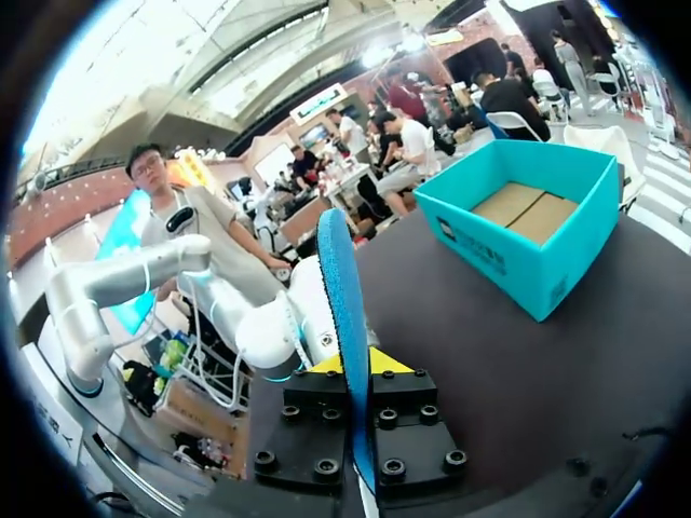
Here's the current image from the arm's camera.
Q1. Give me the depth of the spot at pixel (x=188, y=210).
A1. 0.74 m

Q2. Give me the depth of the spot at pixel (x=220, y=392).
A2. 1.48 m

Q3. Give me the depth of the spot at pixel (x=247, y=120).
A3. 5.16 m

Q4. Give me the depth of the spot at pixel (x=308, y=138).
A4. 5.85 m

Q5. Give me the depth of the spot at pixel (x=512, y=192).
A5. 0.49 m

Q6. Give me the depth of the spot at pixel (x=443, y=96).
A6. 3.50 m

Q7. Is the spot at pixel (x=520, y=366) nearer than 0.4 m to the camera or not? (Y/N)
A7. Y

